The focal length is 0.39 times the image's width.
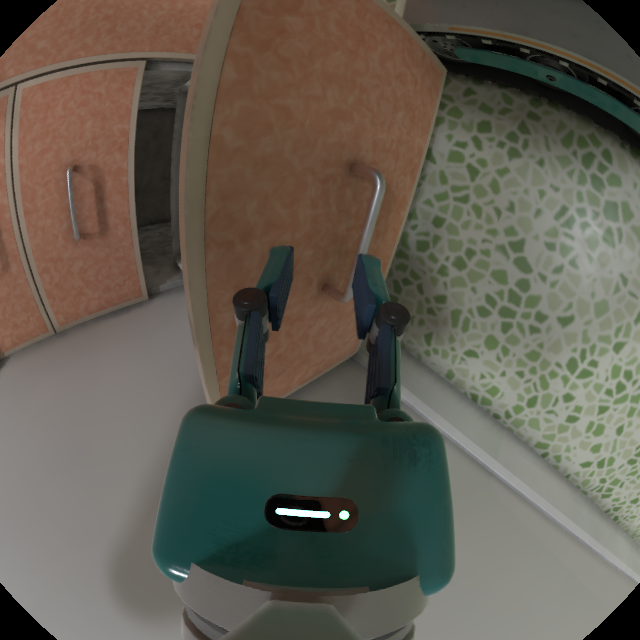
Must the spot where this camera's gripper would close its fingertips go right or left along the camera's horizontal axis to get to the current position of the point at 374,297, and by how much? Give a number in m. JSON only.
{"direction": "right", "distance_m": 0.023}

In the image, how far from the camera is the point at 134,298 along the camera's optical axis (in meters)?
0.411

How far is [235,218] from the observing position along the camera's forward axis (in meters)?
0.141

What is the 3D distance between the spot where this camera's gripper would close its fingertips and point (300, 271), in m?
0.083

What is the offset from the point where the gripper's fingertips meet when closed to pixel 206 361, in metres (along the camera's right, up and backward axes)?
(-0.097, -0.056, -0.057)

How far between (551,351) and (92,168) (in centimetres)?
76.3

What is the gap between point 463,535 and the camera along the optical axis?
0.200 m

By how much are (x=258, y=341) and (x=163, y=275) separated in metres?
0.539

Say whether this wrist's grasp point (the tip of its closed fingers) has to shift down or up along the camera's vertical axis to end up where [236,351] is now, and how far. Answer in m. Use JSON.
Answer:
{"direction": "down", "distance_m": 0.033}

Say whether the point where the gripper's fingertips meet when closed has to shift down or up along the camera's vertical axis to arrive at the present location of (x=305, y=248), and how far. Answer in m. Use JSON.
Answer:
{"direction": "up", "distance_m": 0.038}

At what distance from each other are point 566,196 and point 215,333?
0.439 m

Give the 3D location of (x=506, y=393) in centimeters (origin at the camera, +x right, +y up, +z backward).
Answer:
(31.7, -12.5, -32.8)

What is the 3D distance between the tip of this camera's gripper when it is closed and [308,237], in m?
0.077

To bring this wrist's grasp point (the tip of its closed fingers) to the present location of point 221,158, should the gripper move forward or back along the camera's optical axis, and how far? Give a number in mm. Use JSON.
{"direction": "back", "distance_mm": 25}

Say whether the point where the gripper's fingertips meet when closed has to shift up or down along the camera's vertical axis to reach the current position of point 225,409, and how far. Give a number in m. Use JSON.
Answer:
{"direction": "down", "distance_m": 0.043}

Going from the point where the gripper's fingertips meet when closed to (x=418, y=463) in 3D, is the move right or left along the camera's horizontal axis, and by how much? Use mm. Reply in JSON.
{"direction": "right", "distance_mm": 21}

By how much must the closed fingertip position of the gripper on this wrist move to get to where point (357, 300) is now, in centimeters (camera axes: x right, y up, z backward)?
(1.8, -1.1, 0.6)

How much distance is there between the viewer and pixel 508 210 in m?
0.254

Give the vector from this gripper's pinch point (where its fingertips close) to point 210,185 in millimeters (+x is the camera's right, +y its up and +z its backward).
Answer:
(-63, 54, 19)

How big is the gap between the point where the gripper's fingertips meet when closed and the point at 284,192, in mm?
73
